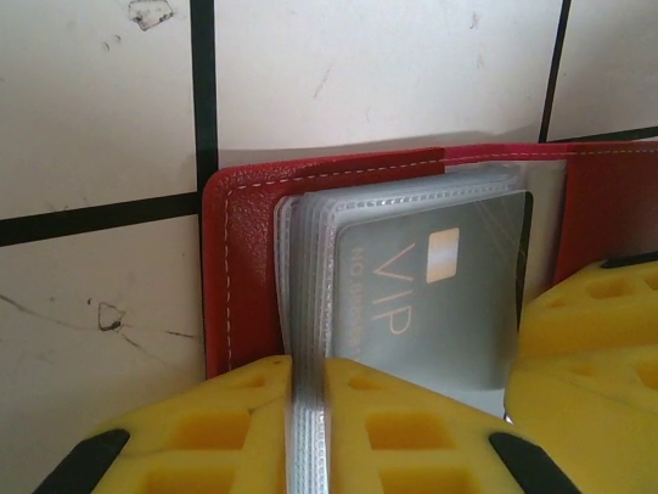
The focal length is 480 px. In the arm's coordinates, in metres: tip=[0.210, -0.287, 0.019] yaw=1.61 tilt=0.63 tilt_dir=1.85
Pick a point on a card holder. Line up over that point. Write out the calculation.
Card holder: at (243, 263)
Where the gripper would land: (308, 380)
Gap right in the picture ≈ -0.010 m
Gap up in the picture ≈ 0.024 m
Picture right, in the arm's axes = (cos(yaw), sin(yaw)) = (cos(1.61), sin(1.61)) = (-0.039, 0.999)
Picture up, in the arm's axes = (-sin(yaw), cos(yaw)) = (-0.999, -0.039)
Move = gap right × picture right + gap up × picture up = -0.010 × (-0.039, 0.999) + 0.024 × (-0.999, -0.039) = (-0.024, -0.011) m
Goal = tip + move = (0.210, -0.287) + (-0.024, -0.011) = (0.186, -0.298) m
Length of the move = √((-0.024)² + (-0.011)²) = 0.026 m
Lined up before moving (within 0.02 m)? 0.026 ≥ 0.02, so no
